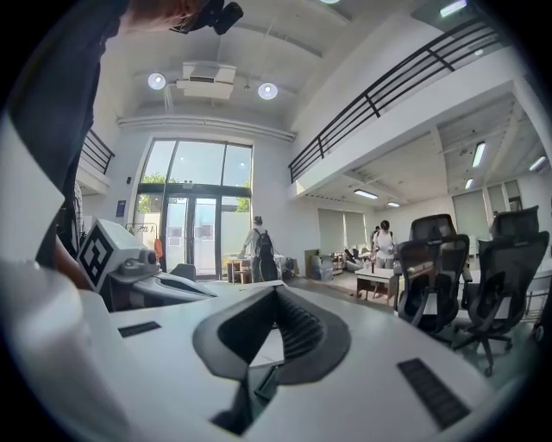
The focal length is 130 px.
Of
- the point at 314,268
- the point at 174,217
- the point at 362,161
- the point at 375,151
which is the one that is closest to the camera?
the point at 375,151

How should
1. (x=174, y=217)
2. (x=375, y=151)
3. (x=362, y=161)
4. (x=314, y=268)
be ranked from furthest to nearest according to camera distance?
1. (x=314, y=268)
2. (x=174, y=217)
3. (x=362, y=161)
4. (x=375, y=151)

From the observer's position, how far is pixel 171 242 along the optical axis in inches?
117.15

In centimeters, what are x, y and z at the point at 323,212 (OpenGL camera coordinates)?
(171.7, 35.1, -471.9)

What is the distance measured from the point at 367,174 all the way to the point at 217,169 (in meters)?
4.34

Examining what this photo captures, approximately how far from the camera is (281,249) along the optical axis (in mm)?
3869

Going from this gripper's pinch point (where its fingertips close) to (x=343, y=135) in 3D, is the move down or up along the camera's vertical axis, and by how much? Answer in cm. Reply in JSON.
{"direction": "up", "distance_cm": 189.8}

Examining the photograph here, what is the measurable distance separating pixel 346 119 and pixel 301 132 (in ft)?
6.54

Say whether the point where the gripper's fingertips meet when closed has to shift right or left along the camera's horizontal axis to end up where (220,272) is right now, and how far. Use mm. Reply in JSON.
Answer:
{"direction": "left", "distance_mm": 1626}

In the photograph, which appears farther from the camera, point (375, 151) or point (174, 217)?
point (174, 217)

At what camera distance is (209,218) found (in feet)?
11.48

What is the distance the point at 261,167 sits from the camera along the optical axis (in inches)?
160.08

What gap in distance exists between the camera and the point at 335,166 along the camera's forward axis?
2393mm

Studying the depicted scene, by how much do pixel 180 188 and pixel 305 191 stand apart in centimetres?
362.1

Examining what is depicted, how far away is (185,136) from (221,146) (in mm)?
1297

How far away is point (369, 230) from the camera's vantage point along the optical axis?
559.0 cm

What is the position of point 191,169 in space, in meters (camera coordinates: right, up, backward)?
(-2.665, 1.624, -3.428)

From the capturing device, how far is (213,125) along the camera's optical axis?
339.5cm

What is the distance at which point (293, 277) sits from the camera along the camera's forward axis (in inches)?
145.07

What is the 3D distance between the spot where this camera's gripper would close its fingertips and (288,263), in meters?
3.73

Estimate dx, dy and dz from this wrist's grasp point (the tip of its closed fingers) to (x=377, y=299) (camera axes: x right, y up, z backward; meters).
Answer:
(1.798, -1.338, -1.698)

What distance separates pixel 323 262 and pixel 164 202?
5015mm

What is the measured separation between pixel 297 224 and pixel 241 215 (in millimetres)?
1780

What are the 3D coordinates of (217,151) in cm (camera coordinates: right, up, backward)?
(-203.4, 238.3, -383.7)

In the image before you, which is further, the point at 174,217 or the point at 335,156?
the point at 174,217

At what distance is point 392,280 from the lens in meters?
1.41
